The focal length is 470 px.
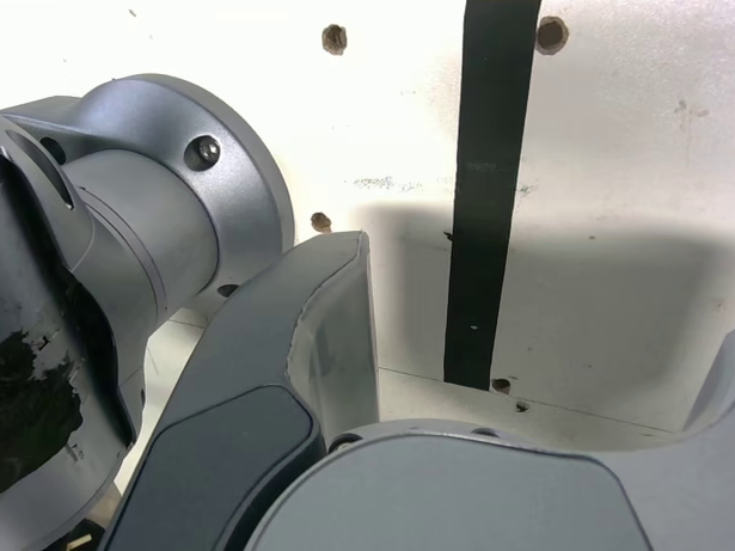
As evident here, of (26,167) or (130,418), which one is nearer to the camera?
(26,167)

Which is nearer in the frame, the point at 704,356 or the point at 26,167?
the point at 26,167

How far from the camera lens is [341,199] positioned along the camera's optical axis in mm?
178

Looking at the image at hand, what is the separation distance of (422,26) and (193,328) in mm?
189

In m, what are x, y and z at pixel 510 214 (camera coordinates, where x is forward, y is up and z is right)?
(0.160, 0.021, 0.049)

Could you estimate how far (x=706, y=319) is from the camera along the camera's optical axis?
0.157m

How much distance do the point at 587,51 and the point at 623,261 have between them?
0.068 metres

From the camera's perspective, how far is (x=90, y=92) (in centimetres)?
17.6

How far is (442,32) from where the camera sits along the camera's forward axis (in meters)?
0.137

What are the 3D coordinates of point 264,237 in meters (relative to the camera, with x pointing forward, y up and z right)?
(0.184, 0.015, -0.041)

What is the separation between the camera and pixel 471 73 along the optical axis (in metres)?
0.140

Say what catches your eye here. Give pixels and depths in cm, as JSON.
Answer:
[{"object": "strip", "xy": [487, 184], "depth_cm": 15.7}]

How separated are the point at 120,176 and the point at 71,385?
0.069 m

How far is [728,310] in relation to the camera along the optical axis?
6.02 inches

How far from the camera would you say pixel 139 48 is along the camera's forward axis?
0.172 metres

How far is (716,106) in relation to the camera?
0.125 metres

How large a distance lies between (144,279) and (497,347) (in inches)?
5.33

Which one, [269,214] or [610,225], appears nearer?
[610,225]
